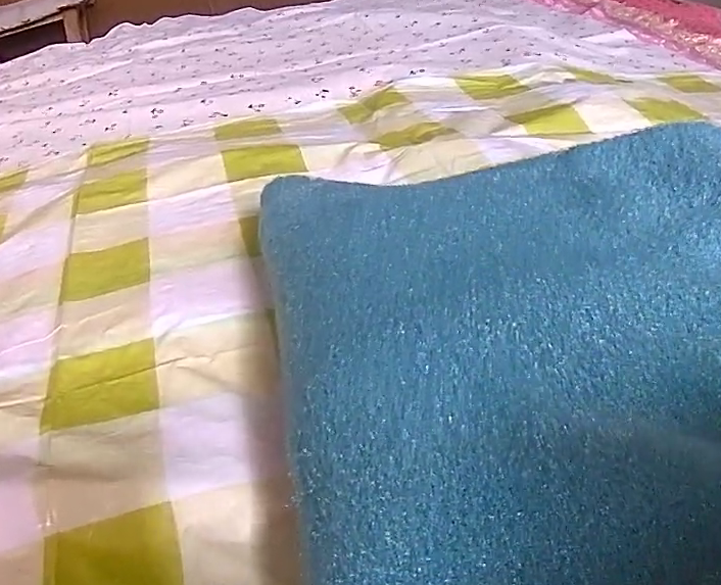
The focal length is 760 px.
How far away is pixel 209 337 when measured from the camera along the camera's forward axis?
1.130 feet

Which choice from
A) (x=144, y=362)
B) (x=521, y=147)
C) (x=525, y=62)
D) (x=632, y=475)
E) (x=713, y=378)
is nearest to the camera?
(x=632, y=475)

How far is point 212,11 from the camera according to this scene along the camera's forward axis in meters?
2.151

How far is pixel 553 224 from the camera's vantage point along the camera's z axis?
329 mm

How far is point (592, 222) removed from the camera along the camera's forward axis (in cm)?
32.6

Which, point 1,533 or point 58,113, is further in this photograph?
point 58,113

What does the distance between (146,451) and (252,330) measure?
3.44 inches

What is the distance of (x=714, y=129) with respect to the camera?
357 millimetres

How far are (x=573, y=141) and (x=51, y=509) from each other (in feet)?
1.362

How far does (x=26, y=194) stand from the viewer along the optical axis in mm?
543

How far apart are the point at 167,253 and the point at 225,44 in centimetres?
62.0

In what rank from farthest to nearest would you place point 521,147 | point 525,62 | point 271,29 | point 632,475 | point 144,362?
1. point 271,29
2. point 525,62
3. point 521,147
4. point 144,362
5. point 632,475

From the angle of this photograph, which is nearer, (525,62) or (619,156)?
(619,156)

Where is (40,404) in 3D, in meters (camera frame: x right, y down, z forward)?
(-0.141, 0.043, 0.310)

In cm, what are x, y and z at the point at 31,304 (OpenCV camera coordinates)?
(-18.0, 0.0, 39.0)

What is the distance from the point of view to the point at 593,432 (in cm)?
22.2

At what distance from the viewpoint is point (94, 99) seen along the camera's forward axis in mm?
786

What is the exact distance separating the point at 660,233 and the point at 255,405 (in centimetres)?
18.4

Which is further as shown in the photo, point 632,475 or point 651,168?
point 651,168

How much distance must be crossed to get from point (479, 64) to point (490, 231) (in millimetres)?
442

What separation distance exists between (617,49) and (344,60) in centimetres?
30.1

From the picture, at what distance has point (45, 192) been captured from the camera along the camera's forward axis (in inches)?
21.13

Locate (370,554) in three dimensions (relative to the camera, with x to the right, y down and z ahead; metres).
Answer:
(0.002, 0.074, 0.207)
